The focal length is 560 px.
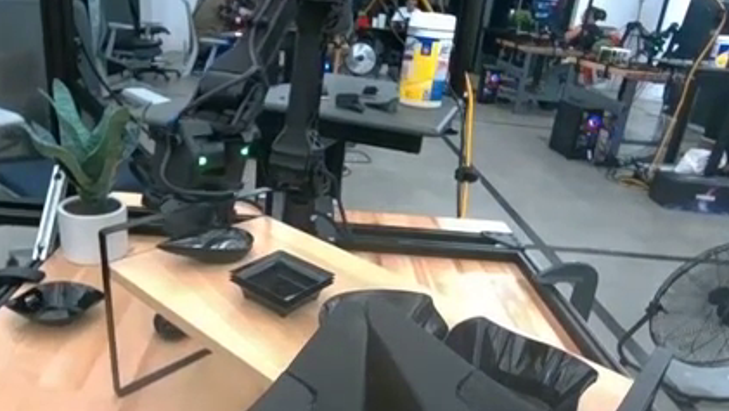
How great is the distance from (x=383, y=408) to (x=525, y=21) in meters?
5.506

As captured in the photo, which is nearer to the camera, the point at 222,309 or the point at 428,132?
the point at 222,309

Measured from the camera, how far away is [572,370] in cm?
36.5

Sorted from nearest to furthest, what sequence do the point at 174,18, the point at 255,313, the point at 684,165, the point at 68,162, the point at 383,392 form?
1. the point at 383,392
2. the point at 255,313
3. the point at 68,162
4. the point at 684,165
5. the point at 174,18

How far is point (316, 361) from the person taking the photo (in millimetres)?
76

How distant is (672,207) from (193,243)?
4101 mm

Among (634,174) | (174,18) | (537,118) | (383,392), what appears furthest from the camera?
(537,118)

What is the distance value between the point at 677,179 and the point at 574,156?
110.3 cm

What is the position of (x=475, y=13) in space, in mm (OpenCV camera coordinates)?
(280, -494, 1499)

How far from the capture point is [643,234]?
3.462 m

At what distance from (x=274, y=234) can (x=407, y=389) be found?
51.2 centimetres

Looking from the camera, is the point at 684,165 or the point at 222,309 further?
the point at 684,165

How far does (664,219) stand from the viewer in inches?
148.66

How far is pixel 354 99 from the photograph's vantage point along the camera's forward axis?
1.301 m

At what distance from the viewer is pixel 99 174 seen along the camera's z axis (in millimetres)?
721

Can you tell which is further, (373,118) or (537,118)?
(537,118)

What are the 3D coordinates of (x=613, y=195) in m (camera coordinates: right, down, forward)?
(1.747, -0.069, 4.144)

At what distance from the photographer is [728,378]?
7.296 ft

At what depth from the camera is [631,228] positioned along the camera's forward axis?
3.535 m

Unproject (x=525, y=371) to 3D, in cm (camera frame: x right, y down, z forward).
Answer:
(10.2, 10.7, 36.6)

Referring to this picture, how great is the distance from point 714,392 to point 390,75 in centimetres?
169.3

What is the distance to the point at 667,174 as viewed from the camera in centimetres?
391.5

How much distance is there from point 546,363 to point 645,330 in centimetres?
225.2
